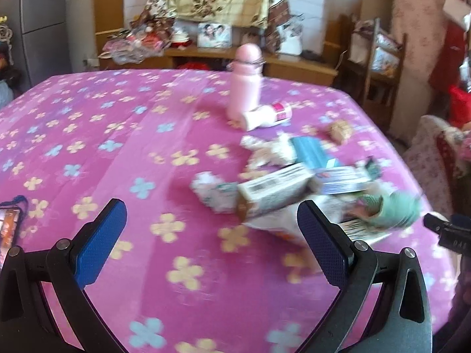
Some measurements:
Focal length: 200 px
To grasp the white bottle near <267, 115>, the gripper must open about 47 mm.
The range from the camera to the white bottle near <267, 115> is 409 mm.
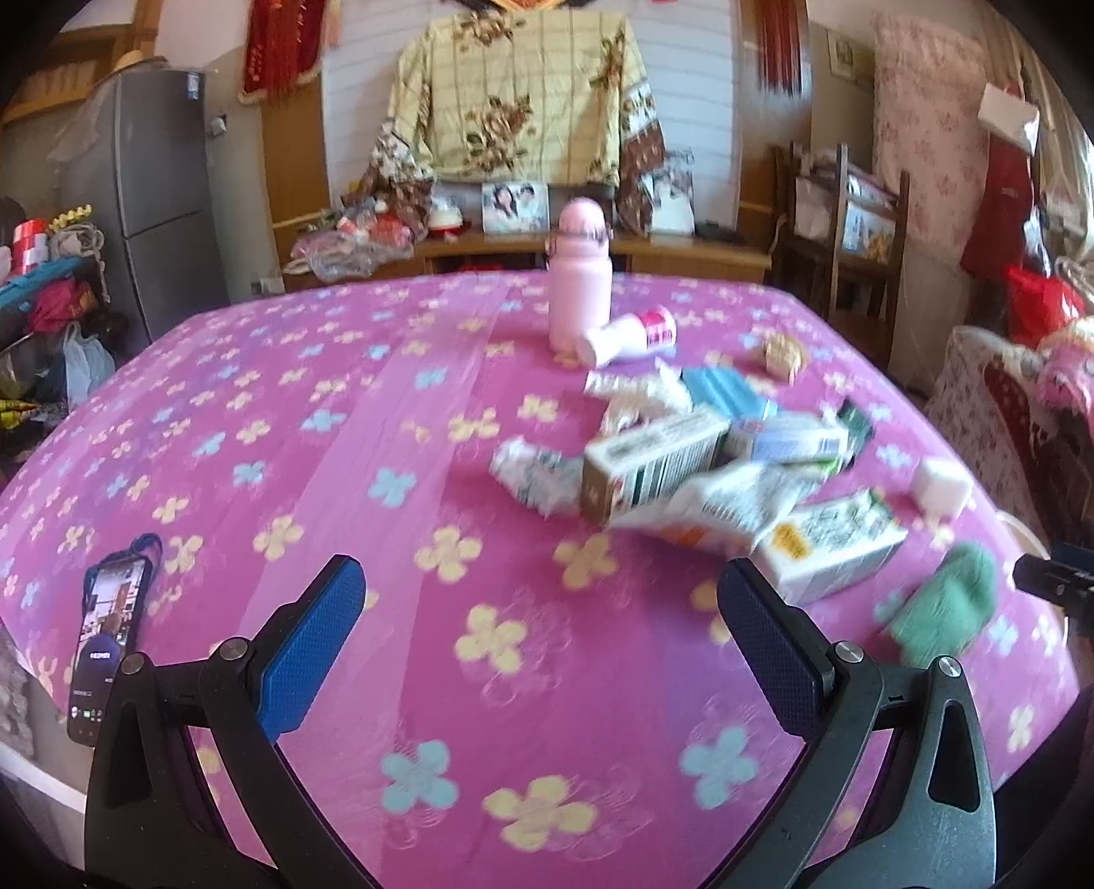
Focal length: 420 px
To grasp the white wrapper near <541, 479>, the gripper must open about 39 mm.
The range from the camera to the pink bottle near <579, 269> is 403 mm.
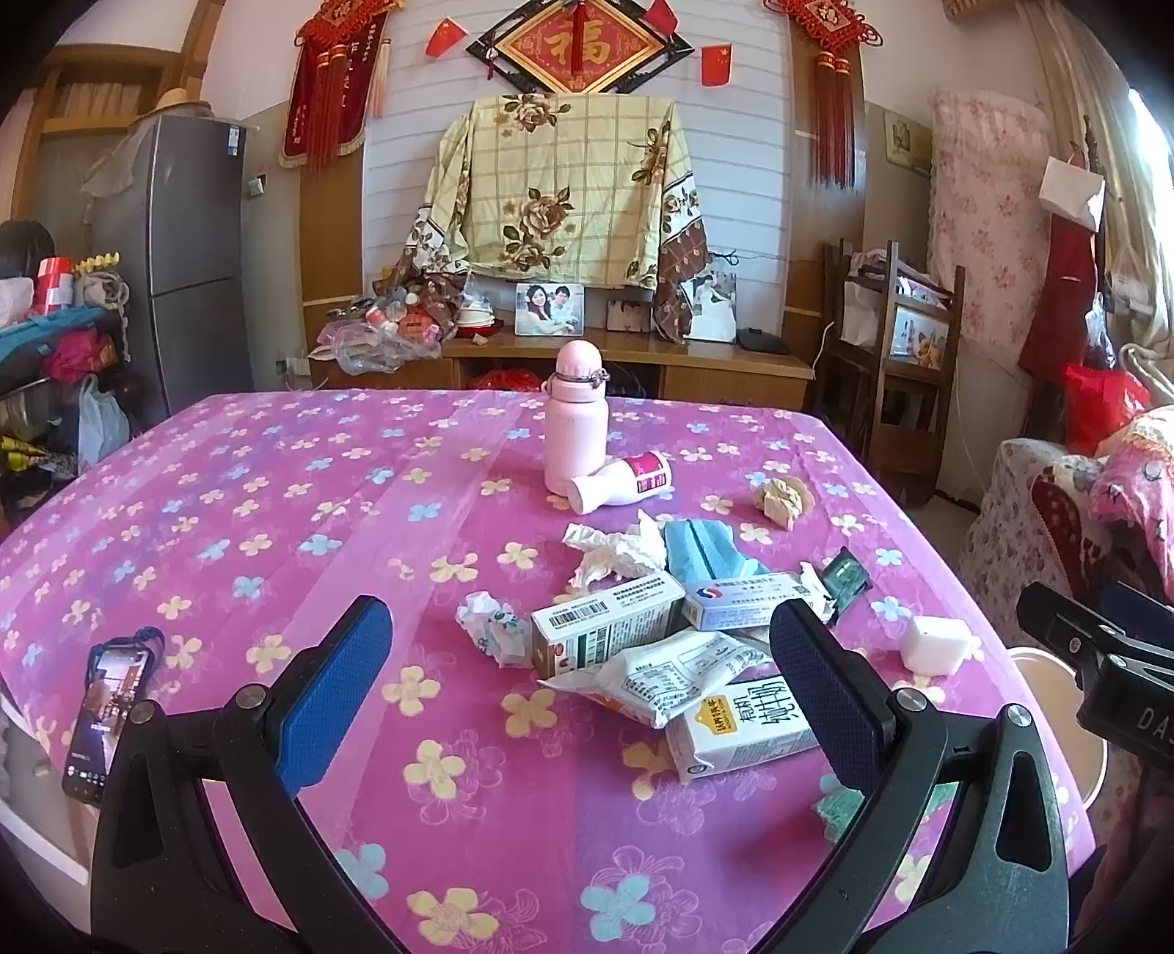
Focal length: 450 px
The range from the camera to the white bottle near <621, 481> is 472 mm.
